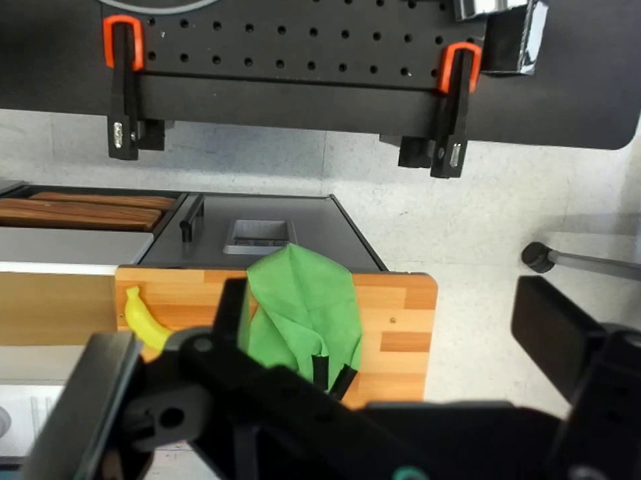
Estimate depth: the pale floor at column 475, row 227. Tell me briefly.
Depth: 1213 mm.
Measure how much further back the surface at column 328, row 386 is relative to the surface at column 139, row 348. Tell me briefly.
507 mm, approximately.
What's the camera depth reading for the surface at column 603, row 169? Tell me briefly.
The depth is 1195 mm.
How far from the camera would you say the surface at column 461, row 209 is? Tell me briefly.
I'd say 1198 mm.
